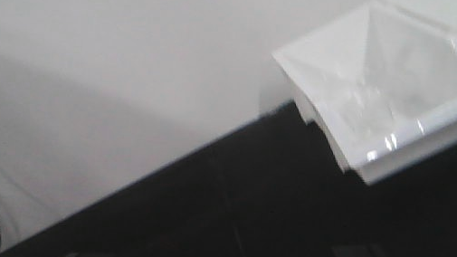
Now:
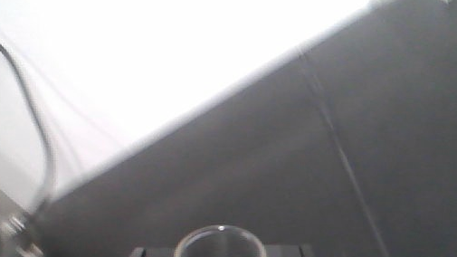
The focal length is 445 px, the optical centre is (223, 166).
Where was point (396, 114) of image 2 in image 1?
[272, 206]
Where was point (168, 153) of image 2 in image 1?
[101, 223]
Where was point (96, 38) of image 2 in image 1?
[43, 131]
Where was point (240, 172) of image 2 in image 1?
[163, 244]
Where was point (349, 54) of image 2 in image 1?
[243, 153]
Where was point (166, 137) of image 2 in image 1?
[98, 208]
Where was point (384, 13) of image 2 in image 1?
[268, 122]
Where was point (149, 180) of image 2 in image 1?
[85, 247]
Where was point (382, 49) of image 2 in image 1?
[265, 153]
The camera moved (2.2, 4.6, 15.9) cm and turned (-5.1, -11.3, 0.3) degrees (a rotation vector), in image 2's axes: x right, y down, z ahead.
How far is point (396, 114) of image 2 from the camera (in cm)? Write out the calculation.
Same point in image 1: (272, 206)
Lens distortion: small
Without the rotation = (272, 206) rotated by (5.1, 11.3, -0.3) degrees = (364, 167)
Shift in y = 167 - 114 = 53 px
Pixels from centre = 167 - 166 = 1 px
Depth = (focal length * move down - pixels from centre * move ahead) / shift = (445 * 4.6 - 1 * 15.9) / 53 = (2047 - 15.9) / 53 = 2031.1 / 53 = 38.3 cm
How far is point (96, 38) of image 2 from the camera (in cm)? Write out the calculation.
Same point in image 1: (43, 131)
Lens distortion: small
Without the rotation = (43, 131) rotated by (5.1, 11.3, -0.3) degrees = (137, 94)
Shift in y = 94 - 38 = 56 px
Pixels from centre = 94 - 166 = -72 px
Depth = (focal length * move down - pixels from centre * move ahead) / shift = (445 * 4.6 - (-72) * 15.9) / 56 = (2047 - (-1144.8)) / 56 = 3191.8 / 56 = 57.0 cm
